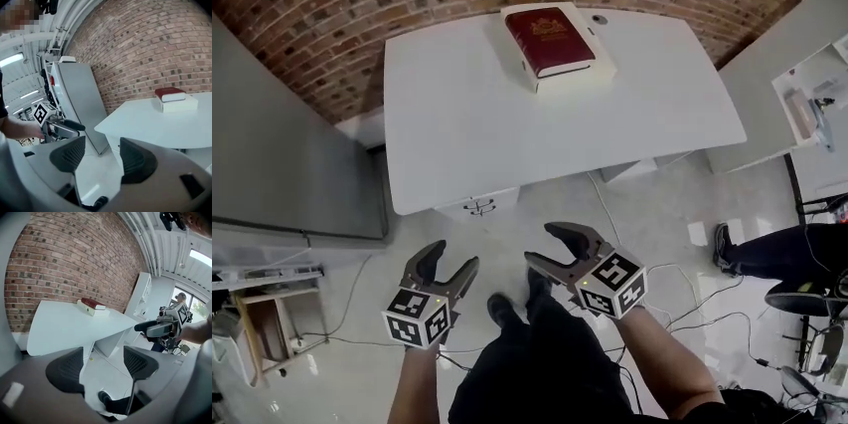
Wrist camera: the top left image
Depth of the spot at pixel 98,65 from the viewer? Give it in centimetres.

Looks like 88.4 cm.

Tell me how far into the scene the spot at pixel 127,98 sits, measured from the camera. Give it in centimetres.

82.9 cm.

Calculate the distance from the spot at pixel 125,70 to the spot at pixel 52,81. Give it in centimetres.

Around 98.0 cm.

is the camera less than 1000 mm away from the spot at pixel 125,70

Yes.

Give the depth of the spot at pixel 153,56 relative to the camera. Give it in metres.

About 0.444 m.

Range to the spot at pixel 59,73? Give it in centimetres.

Maybe 57.7 cm.

